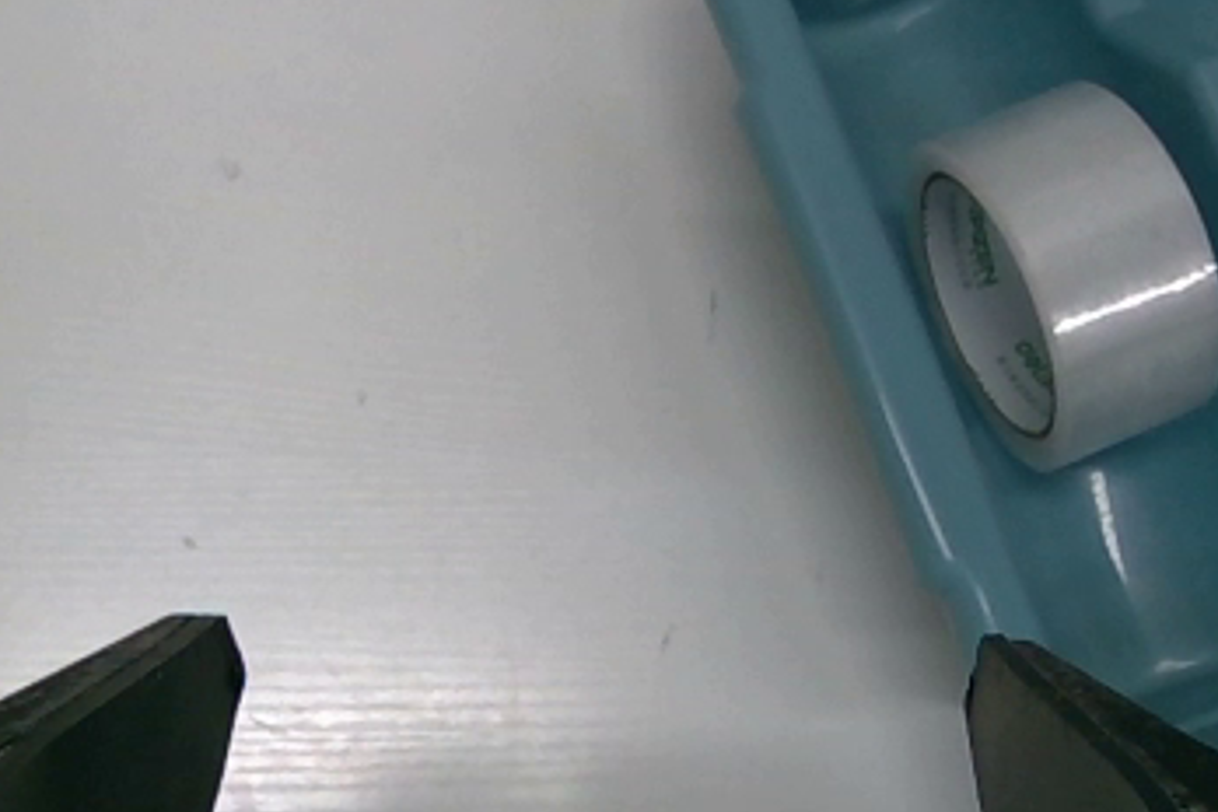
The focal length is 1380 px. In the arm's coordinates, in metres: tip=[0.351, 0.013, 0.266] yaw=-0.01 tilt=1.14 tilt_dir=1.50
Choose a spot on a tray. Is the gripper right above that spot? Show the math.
Tray: pixel (824, 141)
Where the gripper would land: (498, 778)
Gap right in the picture ~ 0.072 m
Gap up in the picture ~ 0.156 m
Picture right, in the arm's axes = (cos(yaw), sin(yaw)) = (cos(-0.01), sin(-0.01)) = (1.000, -0.010)
Picture up, in the arm's axes = (-sin(yaw), cos(yaw)) = (0.010, 1.000)
Move = gap right * picture right + gap up * picture up = 0.072 * (1.000, -0.010) + 0.156 * (0.010, 1.000) = (0.074, 0.155) m
Target = tip + move = (0.351, 0.013) + (0.074, 0.155) = (0.425, 0.168) m
Length of the move = sqrt(0.074**2 + 0.155**2) = 0.172 m
Lined up (within 0.02 m)? 0.172 >= 0.02, so no
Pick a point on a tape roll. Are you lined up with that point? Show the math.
Tape roll: pixel (1069, 278)
Where the gripper would land: (498, 778)
Gap right in the picture ~ 0.133 m
Gap up in the picture ~ 0.120 m
Picture right, in the arm's axes = (cos(yaw), sin(yaw)) = (cos(-0.01), sin(-0.01)) = (1.000, -0.010)
Picture up, in the arm's axes = (-sin(yaw), cos(yaw)) = (0.010, 1.000)
Move = gap right * picture right + gap up * picture up = 0.133 * (1.000, -0.010) + 0.120 * (0.010, 1.000) = (0.134, 0.119) m
Target = tip + move = (0.351, 0.013) + (0.134, 0.119) = (0.485, 0.132) m
Length of the move = sqrt(0.134**2 + 0.119**2) = 0.179 m
Lined up (within 0.02 m)? 0.179 >= 0.02, so no
